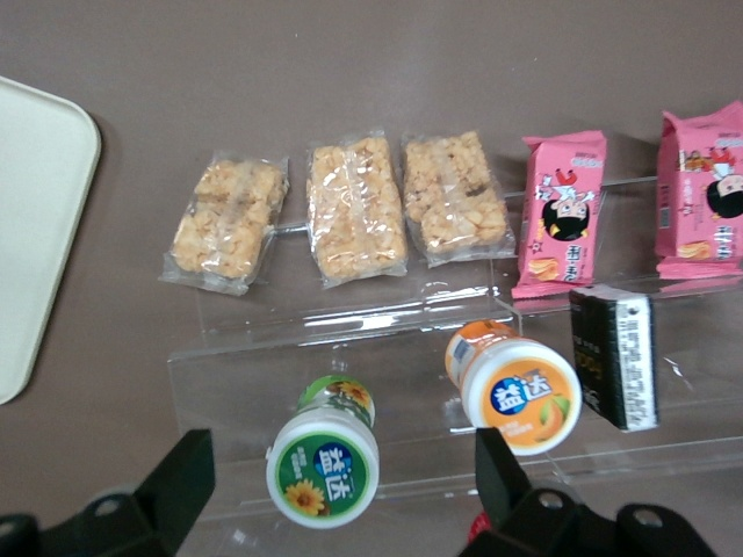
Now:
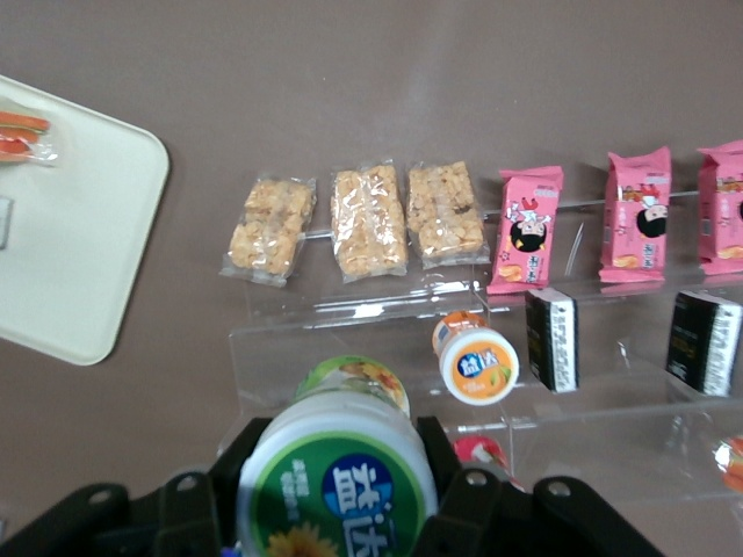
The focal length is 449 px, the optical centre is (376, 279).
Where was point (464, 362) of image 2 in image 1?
[501, 392]
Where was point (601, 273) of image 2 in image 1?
[660, 268]
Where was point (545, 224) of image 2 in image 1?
[587, 203]
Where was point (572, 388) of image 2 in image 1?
[651, 423]
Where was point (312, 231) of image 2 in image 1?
[284, 224]
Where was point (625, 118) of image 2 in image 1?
[672, 78]
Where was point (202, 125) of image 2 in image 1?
[143, 95]
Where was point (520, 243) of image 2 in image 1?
[556, 228]
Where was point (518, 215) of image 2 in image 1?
[551, 192]
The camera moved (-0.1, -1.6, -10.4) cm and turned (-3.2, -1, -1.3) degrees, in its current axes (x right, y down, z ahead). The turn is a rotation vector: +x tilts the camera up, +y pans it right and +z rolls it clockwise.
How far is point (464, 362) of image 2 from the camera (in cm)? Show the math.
Same point in image 1: (501, 392)
Lens distortion: small
Corrected for the turn = (501, 392) rotated by (3.2, 1, 1.3) degrees = (506, 369)
Shift in x = 506 - 464 = 42 px
Pixels from centre = 506 - 376 = 130 px
Depth = (focal length * move right - pixels from centre * move ahead) / shift = (449 * (-0.1) - 130 * (-10.4)) / 42 = (-44.9 - (-1352)) / 42 = 1307.1 / 42 = 31.1 cm
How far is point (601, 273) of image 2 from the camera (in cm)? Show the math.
Same point in image 1: (660, 268)
Lens distortion: small
Corrected for the turn = (660, 268) rotated by (3.2, 1, 1.3) degrees = (672, 249)
Shift in x = 672 - 601 = 71 px
Pixels from centre = 672 - 376 = 296 px
Depth = (focal length * move right - pixels from centre * move ahead) / shift = (449 * (-0.1) - 296 * (-10.4)) / 71 = (-44.9 - (-3078.4)) / 71 = 3033.5 / 71 = 42.7 cm
